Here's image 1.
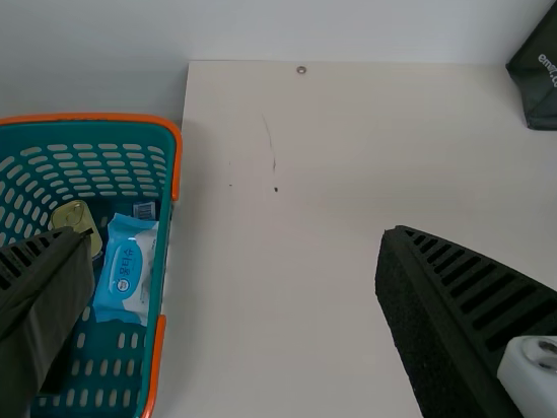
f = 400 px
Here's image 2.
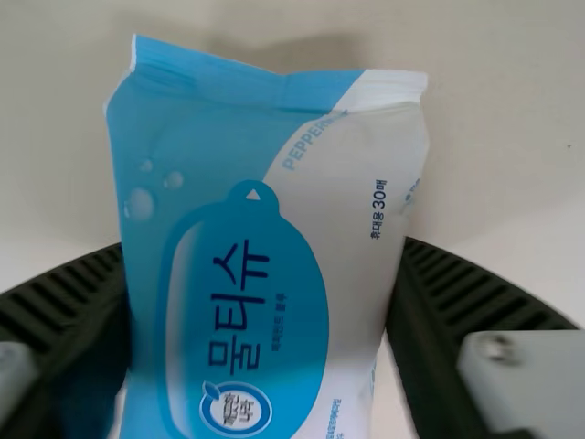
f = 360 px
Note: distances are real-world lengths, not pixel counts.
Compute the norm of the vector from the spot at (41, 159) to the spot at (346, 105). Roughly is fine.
0.11 m.
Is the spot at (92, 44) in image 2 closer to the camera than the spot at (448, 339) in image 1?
Nope.
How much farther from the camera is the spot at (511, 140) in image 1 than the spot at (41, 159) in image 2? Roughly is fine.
0.42 m.
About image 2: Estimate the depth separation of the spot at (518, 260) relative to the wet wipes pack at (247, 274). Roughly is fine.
0.05 m.
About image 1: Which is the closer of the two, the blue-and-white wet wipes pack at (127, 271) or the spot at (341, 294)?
The spot at (341, 294).
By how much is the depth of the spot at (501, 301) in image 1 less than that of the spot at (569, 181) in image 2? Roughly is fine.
0.05 m.
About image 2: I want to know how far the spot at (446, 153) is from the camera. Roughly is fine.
0.13 m.
